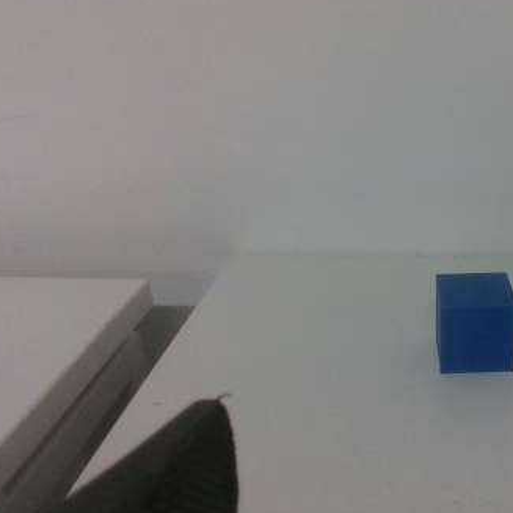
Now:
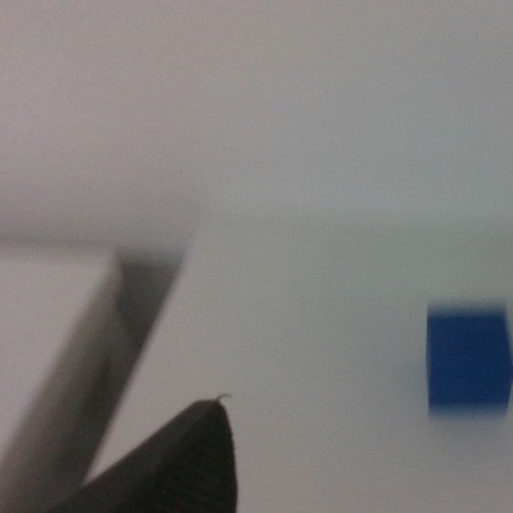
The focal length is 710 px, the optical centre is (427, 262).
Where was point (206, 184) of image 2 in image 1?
[233, 224]
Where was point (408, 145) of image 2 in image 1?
[415, 178]
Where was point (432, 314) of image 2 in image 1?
[440, 284]
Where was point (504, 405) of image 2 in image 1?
[510, 371]
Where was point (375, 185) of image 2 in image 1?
[386, 220]
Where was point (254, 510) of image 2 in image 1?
[270, 442]
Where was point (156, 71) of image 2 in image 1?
[202, 113]
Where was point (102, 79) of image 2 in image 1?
[155, 122]
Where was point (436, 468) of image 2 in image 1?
[448, 413]
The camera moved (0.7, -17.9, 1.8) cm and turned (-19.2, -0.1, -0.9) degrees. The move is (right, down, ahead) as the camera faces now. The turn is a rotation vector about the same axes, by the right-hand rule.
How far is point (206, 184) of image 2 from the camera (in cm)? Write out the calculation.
In image 1: (233, 224)
Lens distortion: small
With the camera's turn undone = (233, 224) rotated by (19.2, 0.1, 0.9) degrees = (222, -32)
Shift in y = -32 − 184 = -216 px
Pixels from centre = -32 − 262 = -294 px
Depth = (focal length × move down − pixels from centre × move ahead) / shift = (710 × (-17.9) − (-294) × 1.8) / (-216) = (-12709 − (-529.2)) / (-216) = -12179.8 / (-216) = 56.4 cm
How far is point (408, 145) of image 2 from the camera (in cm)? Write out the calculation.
In image 1: (415, 178)
Lens distortion: small
With the camera's turn undone = (415, 178) rotated by (19.2, 0.1, 0.9) degrees = (419, -84)
Shift in y = -84 − 145 = -229 px
Pixels from centre = -84 − 262 = -346 px
Depth = (focal length × move down − pixels from centre × move ahead) / shift = (710 × (-17.9) − (-346) × 1.8) / (-229) = (-12709 − (-622.8)) / (-229) = -12086.2 / (-229) = 52.8 cm
